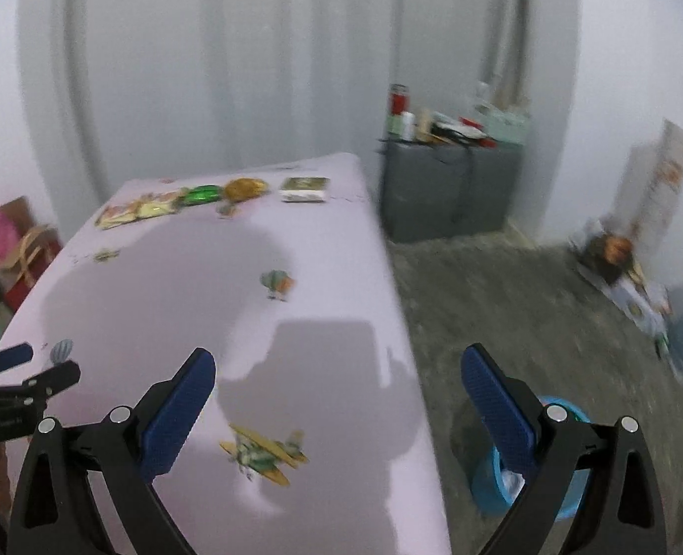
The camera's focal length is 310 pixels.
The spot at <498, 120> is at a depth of 100.1 cm.
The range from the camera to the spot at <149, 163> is 102.5 cm.
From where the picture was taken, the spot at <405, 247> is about 120.7 cm away.
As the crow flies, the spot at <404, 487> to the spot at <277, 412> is 12.1 cm.
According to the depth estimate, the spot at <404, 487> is 18.6 cm from the camera.
